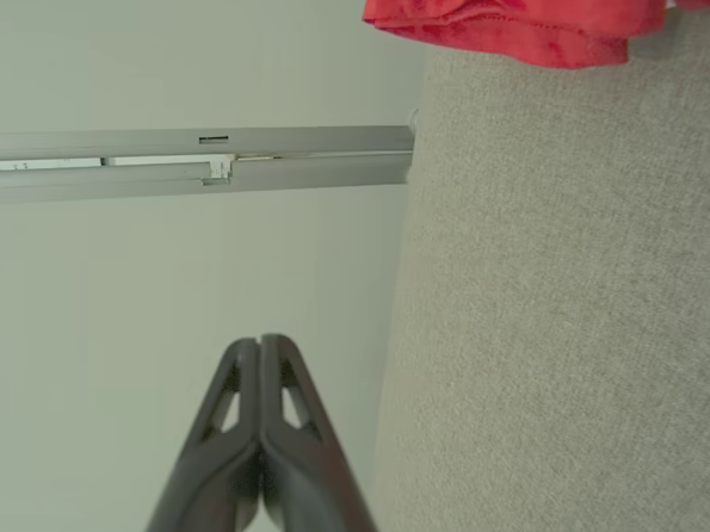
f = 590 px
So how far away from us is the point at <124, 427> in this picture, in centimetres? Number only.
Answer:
68.0
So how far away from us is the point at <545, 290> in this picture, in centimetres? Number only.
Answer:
28.2
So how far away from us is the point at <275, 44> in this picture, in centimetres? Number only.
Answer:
55.5
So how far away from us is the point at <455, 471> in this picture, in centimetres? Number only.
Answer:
37.2
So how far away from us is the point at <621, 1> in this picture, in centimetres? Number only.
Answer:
16.7
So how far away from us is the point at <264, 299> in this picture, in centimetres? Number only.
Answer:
65.8
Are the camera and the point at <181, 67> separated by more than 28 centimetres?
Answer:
yep
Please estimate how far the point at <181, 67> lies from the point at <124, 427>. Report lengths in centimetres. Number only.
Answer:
42.8
